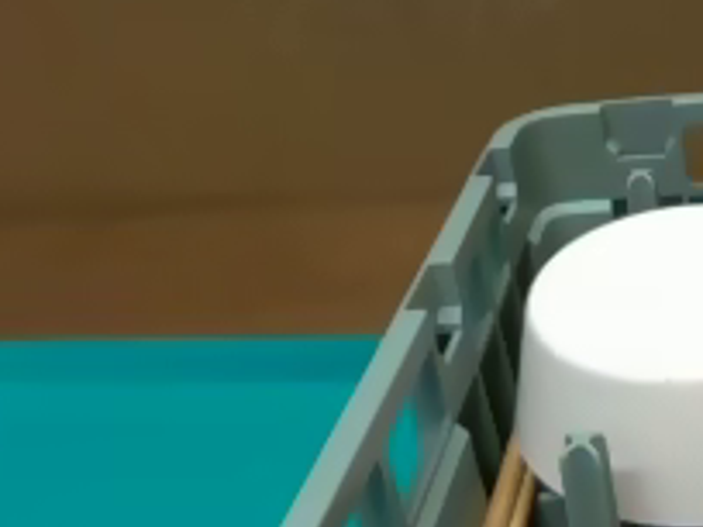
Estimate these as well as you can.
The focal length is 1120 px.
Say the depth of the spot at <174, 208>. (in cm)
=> 74.1 centimetres
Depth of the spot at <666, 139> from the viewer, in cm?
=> 43.9 centimetres
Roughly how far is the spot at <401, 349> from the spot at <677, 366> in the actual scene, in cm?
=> 7.5 centimetres
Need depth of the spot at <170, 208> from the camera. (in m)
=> 0.743 metres
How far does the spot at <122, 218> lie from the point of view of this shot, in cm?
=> 74.9 centimetres
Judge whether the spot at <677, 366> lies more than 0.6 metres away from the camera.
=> nope
